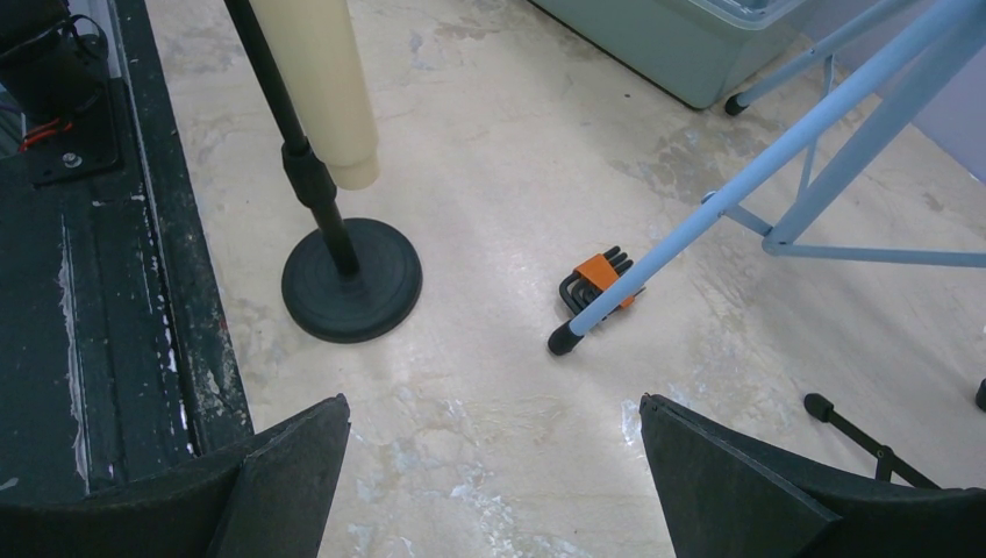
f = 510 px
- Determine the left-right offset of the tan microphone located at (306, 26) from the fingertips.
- left 6.9 centimeters
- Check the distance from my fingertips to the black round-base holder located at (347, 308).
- around 26.2 centimeters
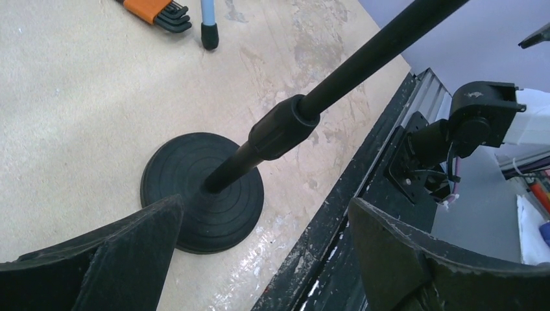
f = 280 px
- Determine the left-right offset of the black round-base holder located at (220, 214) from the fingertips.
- left 4.1 centimeters
